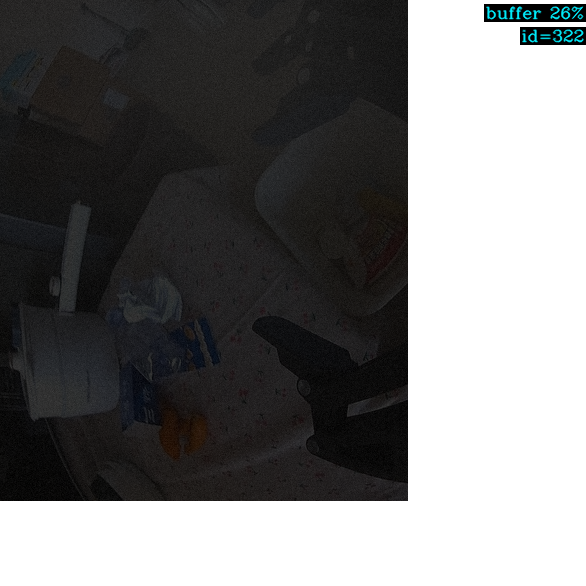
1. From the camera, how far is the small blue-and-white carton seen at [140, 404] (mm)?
245 mm
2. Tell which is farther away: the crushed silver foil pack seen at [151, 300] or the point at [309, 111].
The crushed silver foil pack seen at [151, 300]
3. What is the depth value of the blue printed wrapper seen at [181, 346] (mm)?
253 mm
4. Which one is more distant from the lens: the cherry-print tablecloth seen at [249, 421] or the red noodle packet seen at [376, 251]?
The red noodle packet
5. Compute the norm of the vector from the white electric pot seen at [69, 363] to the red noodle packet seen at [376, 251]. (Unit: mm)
537 mm
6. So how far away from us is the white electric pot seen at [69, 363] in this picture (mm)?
297 mm
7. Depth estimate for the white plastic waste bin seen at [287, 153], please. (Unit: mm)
279 mm
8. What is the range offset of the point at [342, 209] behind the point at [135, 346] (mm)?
174 mm
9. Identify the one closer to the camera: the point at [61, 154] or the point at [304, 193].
The point at [304, 193]
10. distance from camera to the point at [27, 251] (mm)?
412 mm
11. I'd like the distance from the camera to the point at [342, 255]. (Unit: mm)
374 mm
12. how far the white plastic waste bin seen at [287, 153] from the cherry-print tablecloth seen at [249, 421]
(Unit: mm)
324 mm
